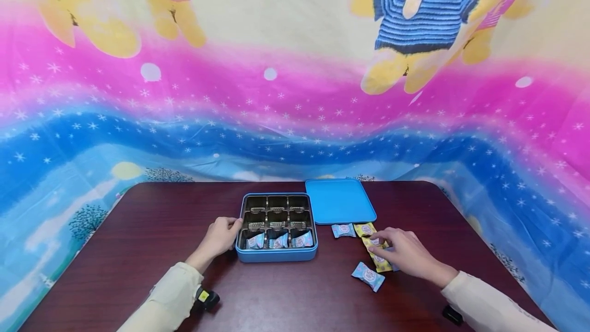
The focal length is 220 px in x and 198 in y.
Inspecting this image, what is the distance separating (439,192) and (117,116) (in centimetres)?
94.6

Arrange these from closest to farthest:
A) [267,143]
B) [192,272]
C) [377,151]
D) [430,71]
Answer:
[192,272] < [430,71] < [267,143] < [377,151]

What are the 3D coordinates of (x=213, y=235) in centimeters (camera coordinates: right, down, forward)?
(-15.9, 15.9, 44.3)

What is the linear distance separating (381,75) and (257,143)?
33.3cm

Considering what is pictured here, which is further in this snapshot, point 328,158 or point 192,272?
point 328,158

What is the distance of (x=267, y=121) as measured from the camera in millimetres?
522

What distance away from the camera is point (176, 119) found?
0.521m

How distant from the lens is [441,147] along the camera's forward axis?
64.6 cm

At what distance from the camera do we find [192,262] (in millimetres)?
388

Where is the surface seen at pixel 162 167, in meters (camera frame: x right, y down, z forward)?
(-0.373, 0.005, 0.626)

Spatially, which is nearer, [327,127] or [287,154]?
[327,127]

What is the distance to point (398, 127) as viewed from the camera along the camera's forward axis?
2.058 ft

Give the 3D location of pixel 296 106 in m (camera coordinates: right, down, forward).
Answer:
(0.011, -0.150, 0.494)

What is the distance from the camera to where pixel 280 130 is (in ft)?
1.777

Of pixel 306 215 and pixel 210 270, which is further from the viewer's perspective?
pixel 306 215

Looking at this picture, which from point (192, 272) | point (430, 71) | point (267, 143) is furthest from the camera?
point (267, 143)

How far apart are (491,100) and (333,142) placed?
0.419 m

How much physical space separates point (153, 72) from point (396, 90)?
510 millimetres

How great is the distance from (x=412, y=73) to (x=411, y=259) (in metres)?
0.395

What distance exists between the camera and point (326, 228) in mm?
575

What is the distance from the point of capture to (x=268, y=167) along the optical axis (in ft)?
2.215

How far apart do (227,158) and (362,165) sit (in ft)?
1.412

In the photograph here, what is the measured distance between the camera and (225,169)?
660 millimetres
